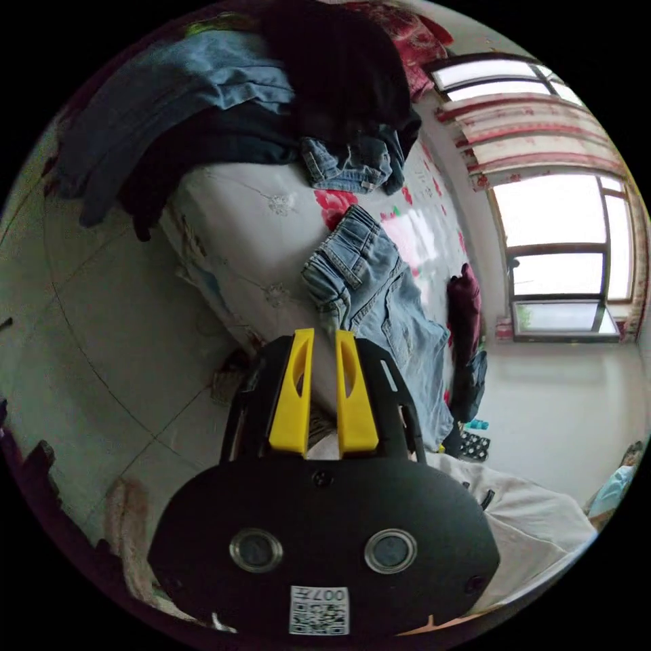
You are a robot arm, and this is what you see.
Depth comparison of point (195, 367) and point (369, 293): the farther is point (195, 367).
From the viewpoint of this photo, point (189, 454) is 65.8 centimetres away.
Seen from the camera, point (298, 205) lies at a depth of 21.9 centimetres.
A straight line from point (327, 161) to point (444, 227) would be 89.6 centimetres long.
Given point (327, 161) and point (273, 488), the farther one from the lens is point (327, 161).
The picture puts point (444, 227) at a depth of 79.9 centimetres.
